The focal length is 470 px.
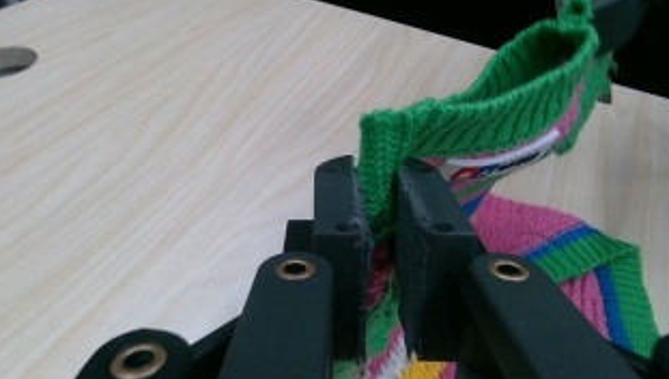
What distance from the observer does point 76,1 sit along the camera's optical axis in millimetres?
442

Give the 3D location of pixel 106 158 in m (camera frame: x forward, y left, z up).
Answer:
(0.289, 0.142, 0.020)

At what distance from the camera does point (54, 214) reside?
25.5cm

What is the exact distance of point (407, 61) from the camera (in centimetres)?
40.5

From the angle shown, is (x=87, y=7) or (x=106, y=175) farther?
(x=87, y=7)

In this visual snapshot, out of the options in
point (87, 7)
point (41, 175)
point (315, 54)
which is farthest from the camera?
point (87, 7)

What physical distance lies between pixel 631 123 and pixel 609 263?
172 mm

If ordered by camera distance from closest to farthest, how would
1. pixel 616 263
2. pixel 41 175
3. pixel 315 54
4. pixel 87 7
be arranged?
pixel 616 263, pixel 41 175, pixel 315 54, pixel 87 7

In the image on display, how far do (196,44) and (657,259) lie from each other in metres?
0.369

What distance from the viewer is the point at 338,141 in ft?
1.049

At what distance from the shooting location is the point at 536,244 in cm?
24.6

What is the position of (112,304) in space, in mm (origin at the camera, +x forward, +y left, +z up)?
(221, 104, -54)

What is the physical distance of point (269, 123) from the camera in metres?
0.326

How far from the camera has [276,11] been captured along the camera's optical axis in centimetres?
45.5

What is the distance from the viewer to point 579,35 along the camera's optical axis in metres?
0.134

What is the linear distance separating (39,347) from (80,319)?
0.018m

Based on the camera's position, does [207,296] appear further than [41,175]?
No

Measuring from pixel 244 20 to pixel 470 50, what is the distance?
214mm

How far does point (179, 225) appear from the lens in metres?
0.257

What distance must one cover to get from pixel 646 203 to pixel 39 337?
1.138ft

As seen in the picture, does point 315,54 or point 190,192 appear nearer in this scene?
point 190,192

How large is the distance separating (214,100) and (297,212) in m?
0.126

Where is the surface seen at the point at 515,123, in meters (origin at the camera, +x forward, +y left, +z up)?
(0.104, -0.040, 0.015)
